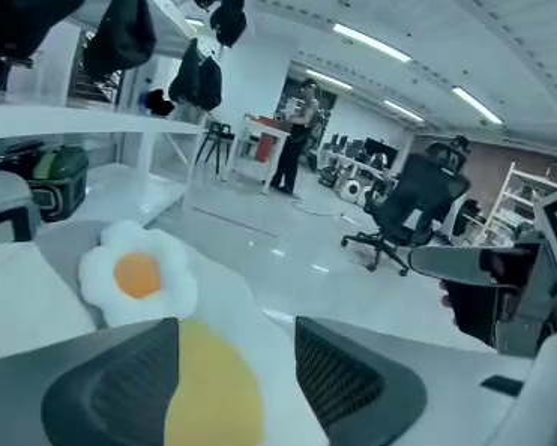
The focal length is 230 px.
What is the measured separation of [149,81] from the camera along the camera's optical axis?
1.092 metres

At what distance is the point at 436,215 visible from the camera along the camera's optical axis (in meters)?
1.629

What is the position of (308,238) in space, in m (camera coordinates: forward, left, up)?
(1.954, -0.256, -0.128)

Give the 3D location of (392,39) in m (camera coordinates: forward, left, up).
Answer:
(2.899, -1.940, 2.835)

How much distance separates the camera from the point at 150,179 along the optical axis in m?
1.361

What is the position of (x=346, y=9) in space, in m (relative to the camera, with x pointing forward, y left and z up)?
(2.549, -1.128, 3.054)

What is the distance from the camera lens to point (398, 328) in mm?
1240

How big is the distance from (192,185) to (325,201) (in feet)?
6.702

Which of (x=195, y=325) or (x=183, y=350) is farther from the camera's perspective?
(x=195, y=325)

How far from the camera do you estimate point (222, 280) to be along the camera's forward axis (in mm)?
694

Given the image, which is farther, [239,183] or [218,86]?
[239,183]

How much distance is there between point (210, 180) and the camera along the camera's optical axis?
7.877ft

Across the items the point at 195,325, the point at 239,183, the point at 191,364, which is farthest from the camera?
the point at 239,183

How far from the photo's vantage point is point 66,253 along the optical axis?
1.314ft

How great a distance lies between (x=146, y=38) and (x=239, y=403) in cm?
84.3

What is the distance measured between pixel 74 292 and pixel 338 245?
1.948 m

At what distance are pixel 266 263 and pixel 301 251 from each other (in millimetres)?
391

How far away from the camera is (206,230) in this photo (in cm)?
142.0

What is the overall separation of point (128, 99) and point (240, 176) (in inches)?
75.27

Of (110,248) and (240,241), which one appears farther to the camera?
(240,241)

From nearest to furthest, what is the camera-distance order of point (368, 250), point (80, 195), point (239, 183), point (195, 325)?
point (195, 325)
point (80, 195)
point (368, 250)
point (239, 183)

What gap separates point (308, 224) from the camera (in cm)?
225.3

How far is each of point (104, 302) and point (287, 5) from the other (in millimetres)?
4477
